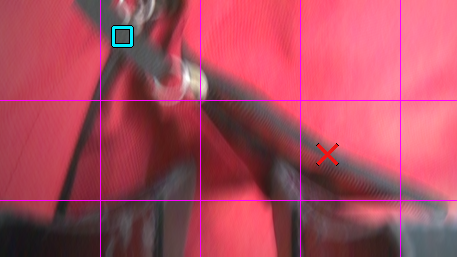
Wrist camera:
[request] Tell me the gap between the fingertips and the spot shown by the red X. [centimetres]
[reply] 5 centimeters.
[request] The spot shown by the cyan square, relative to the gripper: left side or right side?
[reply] Left.
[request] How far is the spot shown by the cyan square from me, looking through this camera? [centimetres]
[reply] 9 centimeters.
